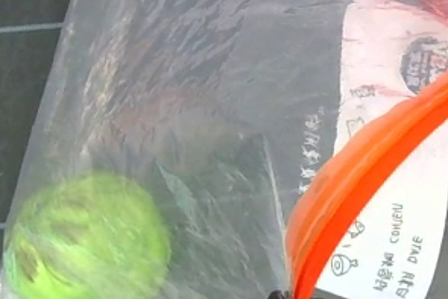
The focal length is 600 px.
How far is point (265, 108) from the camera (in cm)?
29.8
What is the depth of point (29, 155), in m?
0.321
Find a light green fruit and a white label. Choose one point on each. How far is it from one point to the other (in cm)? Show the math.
Light green fruit: at (87, 254), depth ~ 30.1 cm
White label: at (397, 46), depth ~ 27.1 cm
Gap across the image ~ 18.0 cm
Depth gap = 30.1 - 27.1 = 3.0 cm
Straight-line distance = sqrt(gap across the image**2 + depth gap**2) = sqrt(18.0**2 + 3.0**2) = 18.2 cm
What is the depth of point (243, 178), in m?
0.301
